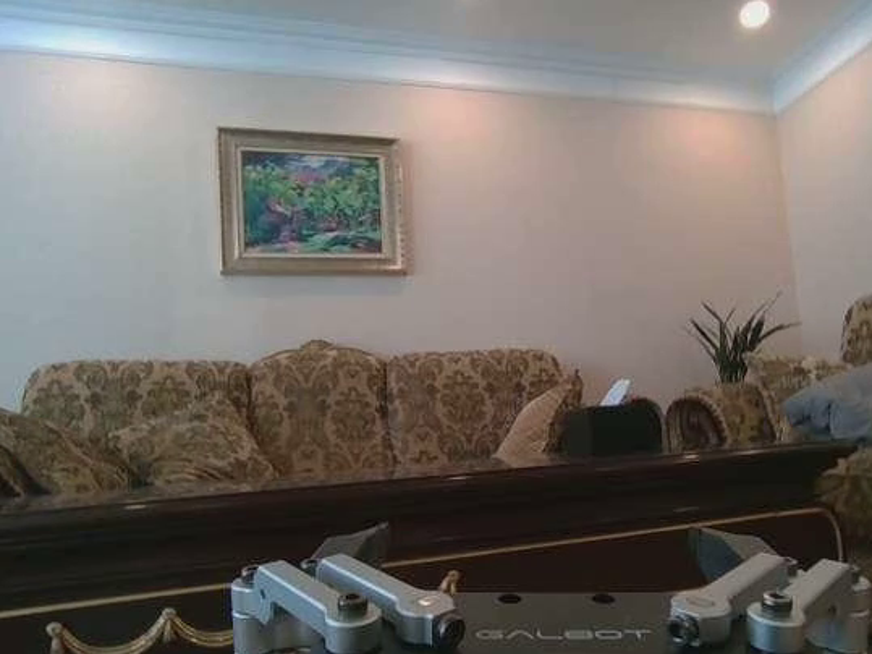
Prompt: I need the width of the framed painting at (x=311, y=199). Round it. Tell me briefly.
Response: In reality, the framed painting at (x=311, y=199) is 0.80m wide.

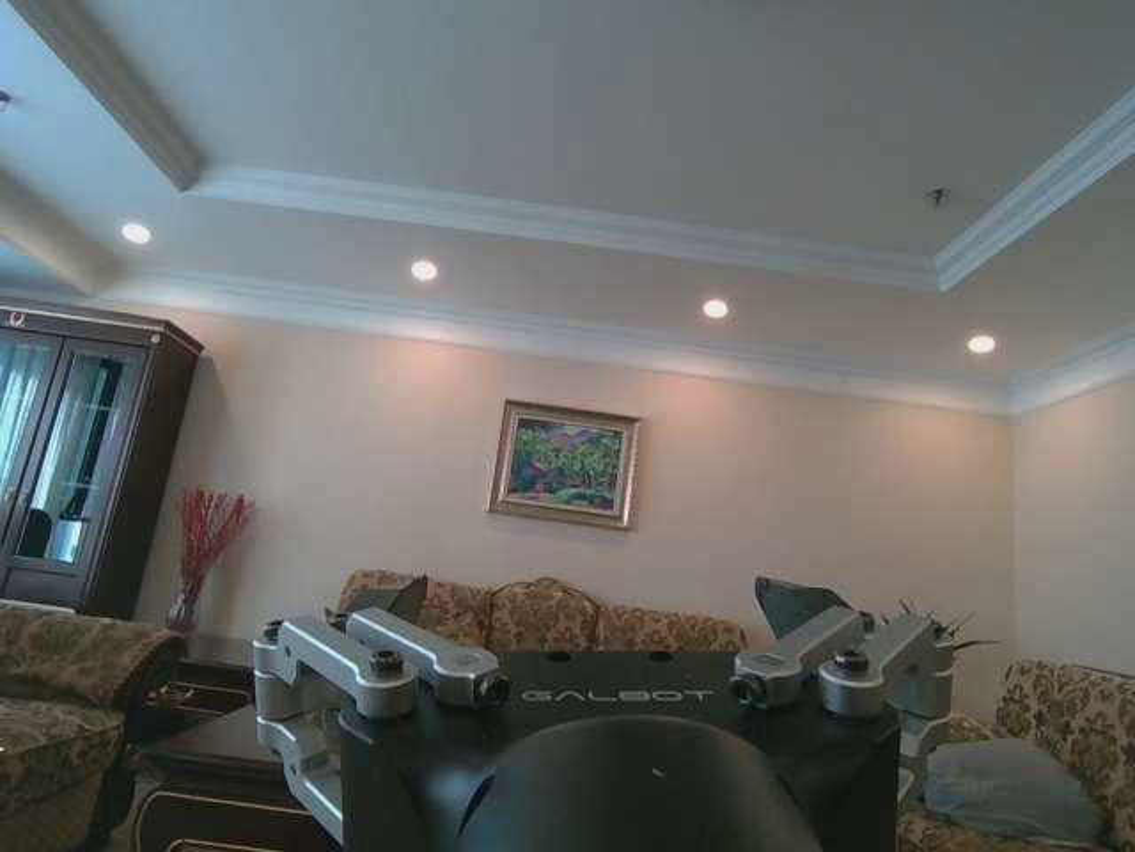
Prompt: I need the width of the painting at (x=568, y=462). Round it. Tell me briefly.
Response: In reality, the painting at (x=568, y=462) is 0.78m wide.

